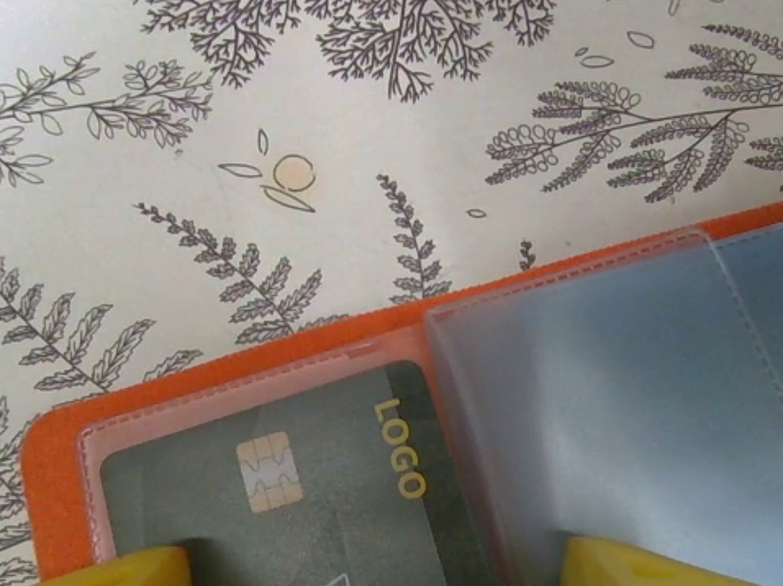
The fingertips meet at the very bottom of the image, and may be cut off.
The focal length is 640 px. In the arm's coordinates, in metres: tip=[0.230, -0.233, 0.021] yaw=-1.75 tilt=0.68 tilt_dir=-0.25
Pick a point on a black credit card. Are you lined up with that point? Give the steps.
Black credit card: pixel (326, 503)
Where the gripper would land if it went straight down: (376, 574)
Gap right in the image ~ -0.007 m
Gap up in the image ~ 0.010 m
Image right, in the arm's axes = (cos(yaw), sin(yaw)) = (cos(-1.75), sin(-1.75)) = (-0.178, -0.984)
Image up, in the arm's axes = (-sin(yaw), cos(yaw)) = (0.984, -0.178)
Move = gap right * image right + gap up * image up = -0.007 * (-0.178, -0.984) + 0.010 * (0.984, -0.178) = (0.011, 0.005) m
New position = tip + move = (0.230, -0.233) + (0.011, 0.005) = (0.241, -0.228) m
Length of the move = sqrt(0.011**2 + 0.005**2) = 0.012 m
Lined up (within 0.02 m)? 0.012 < 0.02, so yes
